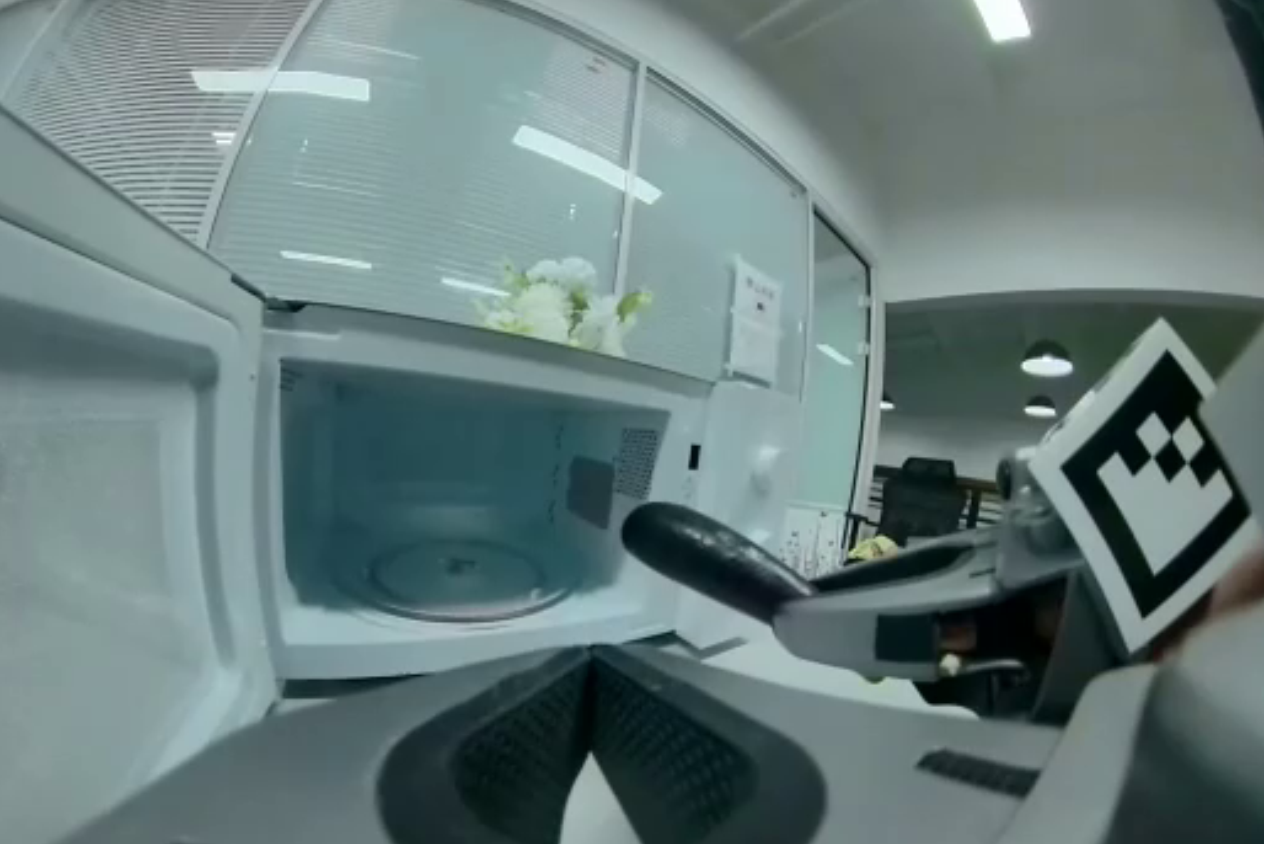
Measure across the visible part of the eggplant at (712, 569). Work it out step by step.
True size ~ 3.6 cm
Opposite edges: (701, 592), (732, 530)
Size in pixels = sqrt((732 - 701)**2 + (592 - 530)**2) = 69 px
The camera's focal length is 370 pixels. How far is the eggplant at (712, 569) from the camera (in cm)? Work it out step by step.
Distance from the camera = focal length * true size / size in pixels = 370 * 3.6 / 69 = 19.3 cm
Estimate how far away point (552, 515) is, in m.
0.507
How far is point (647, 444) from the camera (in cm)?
32.5
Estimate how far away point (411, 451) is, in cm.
45.5
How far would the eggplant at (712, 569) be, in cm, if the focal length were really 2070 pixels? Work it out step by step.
Distance from the camera = focal length * true size / size in pixels = 2070 * 3.6 / 69 = 108.0 cm
